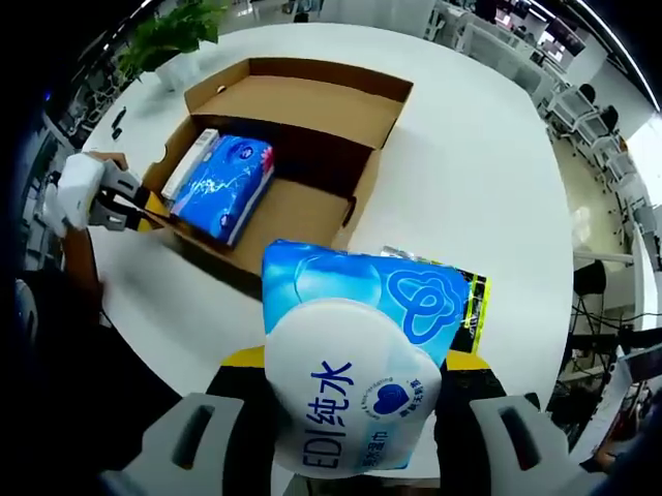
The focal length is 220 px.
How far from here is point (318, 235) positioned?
0.266 metres

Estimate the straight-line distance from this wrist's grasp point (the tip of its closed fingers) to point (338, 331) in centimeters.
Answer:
6.6

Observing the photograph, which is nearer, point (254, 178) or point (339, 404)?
point (339, 404)

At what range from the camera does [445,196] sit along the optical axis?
284mm

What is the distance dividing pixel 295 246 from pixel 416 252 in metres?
0.205

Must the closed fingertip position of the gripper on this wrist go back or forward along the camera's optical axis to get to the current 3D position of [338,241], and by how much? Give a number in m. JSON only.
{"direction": "forward", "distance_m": 0.061}

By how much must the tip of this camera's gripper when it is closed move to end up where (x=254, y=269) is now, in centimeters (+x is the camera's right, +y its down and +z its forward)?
(-12.1, -3.5, 12.6)

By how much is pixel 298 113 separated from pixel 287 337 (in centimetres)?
25.4

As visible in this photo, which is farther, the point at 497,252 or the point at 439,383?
the point at 497,252

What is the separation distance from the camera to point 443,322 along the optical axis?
0.075 metres

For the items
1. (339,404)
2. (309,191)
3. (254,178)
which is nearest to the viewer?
(339,404)

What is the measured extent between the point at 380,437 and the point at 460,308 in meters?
0.066

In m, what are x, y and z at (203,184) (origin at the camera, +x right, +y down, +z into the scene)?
(-0.174, -0.085, 0.219)

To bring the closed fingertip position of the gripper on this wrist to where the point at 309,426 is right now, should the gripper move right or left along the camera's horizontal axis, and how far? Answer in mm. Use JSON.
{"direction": "left", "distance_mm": 26}

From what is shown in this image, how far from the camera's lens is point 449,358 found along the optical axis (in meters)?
0.085

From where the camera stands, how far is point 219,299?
0.805 feet

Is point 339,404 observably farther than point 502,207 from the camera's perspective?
No

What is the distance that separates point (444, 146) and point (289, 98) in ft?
0.847

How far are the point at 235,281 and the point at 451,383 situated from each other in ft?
0.846

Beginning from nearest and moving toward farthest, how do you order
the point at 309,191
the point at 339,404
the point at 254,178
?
the point at 339,404 → the point at 254,178 → the point at 309,191

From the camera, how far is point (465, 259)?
26.2 centimetres

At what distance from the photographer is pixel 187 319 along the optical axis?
236 millimetres

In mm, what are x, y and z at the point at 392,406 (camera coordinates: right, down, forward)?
(19, 60, 69)

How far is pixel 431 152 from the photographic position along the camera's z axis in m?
0.305

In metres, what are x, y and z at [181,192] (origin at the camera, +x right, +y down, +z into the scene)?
(-0.211, -0.079, 0.217)

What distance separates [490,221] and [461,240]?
0.071 metres

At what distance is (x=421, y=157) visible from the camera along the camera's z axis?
0.301 meters
